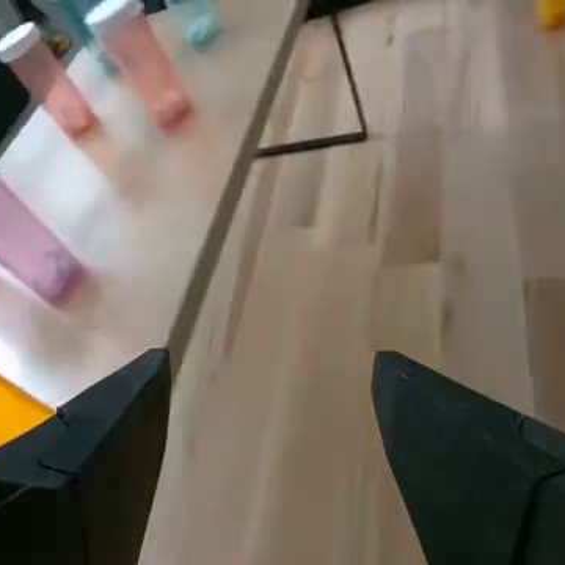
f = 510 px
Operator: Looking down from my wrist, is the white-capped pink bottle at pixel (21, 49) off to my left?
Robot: Yes
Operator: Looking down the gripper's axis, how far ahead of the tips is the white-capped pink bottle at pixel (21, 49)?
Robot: The white-capped pink bottle at pixel (21, 49): 20.4 centimetres.
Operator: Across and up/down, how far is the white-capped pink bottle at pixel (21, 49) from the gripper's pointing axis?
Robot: It's 12.7 centimetres to the left and 8.3 centimetres up.
